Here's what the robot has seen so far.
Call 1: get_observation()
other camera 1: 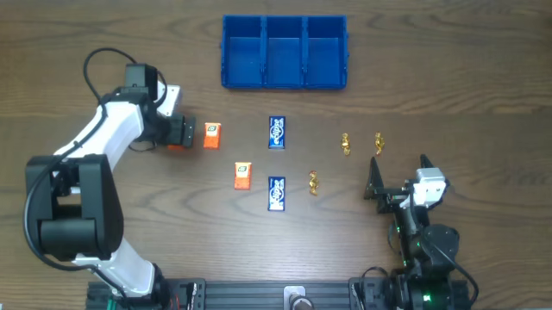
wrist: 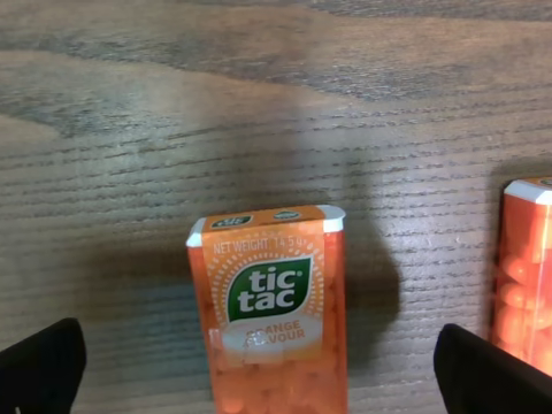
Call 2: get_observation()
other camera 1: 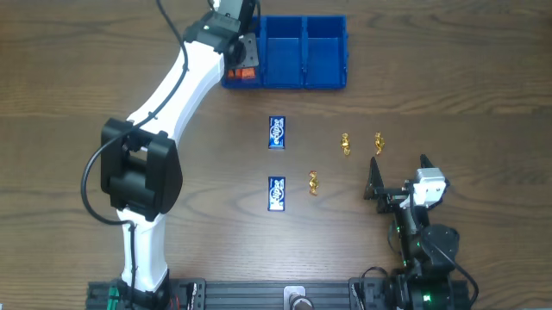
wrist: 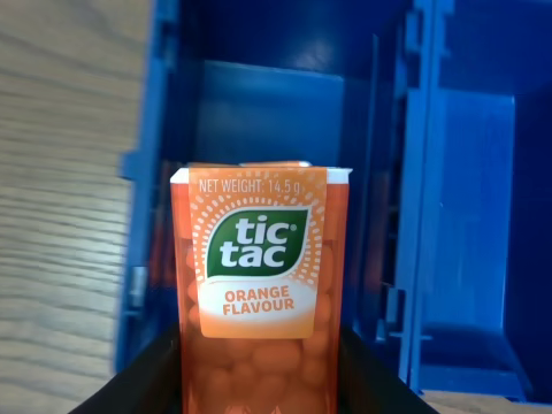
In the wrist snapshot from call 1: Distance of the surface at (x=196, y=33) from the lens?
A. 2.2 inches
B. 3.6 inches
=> B
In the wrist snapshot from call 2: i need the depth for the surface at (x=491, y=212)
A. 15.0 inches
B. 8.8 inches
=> B
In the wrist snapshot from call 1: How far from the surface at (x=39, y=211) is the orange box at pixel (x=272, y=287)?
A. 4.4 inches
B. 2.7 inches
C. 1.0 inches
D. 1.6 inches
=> B
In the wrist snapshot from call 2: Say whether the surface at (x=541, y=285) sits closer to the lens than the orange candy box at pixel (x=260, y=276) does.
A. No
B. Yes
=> A
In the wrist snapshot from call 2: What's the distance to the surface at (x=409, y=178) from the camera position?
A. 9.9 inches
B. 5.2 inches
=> B
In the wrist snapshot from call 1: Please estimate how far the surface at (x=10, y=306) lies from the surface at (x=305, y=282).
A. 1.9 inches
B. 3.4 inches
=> B
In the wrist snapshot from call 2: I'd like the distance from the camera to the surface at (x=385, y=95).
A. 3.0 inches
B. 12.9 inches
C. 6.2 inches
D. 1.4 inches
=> C
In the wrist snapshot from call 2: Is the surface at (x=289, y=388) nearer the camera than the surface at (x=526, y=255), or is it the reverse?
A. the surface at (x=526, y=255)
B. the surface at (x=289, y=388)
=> B
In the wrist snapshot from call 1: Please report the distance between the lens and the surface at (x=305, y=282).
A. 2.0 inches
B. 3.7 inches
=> B
